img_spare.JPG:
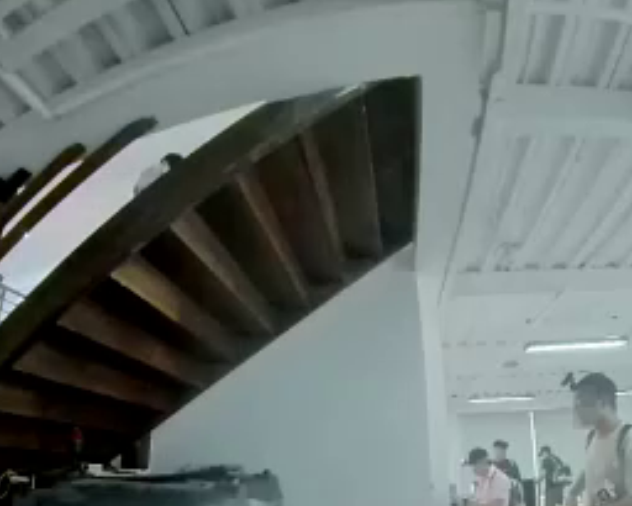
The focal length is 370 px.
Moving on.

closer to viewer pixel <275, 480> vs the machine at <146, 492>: the machine at <146, 492>
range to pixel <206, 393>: 2.30m
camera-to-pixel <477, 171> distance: 1.87m
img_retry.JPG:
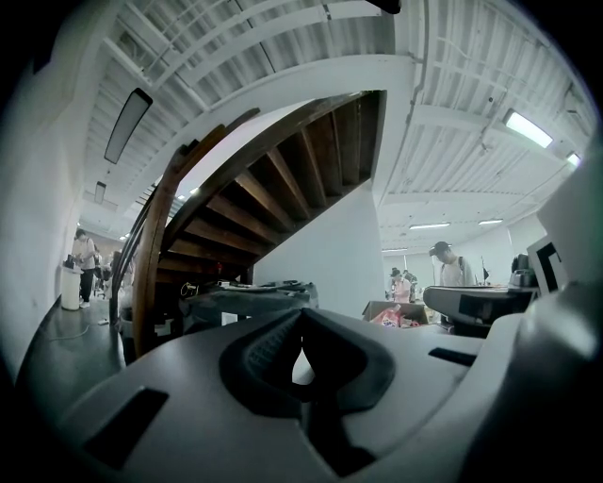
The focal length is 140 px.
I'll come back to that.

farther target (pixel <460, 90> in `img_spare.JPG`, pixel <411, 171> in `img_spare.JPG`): pixel <411, 171> in `img_spare.JPG`
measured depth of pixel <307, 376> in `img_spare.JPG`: 2.29m
